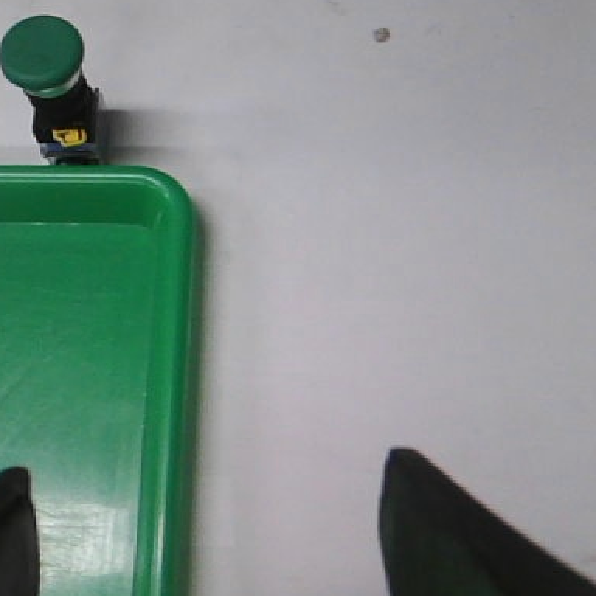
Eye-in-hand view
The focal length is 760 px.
> Tool tip moves 480 millimeters along its heading. Still short of the green tray at pixel (174,418) afterwards? Format: JSON
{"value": false}
> Is the green tray at pixel (174,418) leftward or rightward of the gripper? Format: JSON
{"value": "left"}
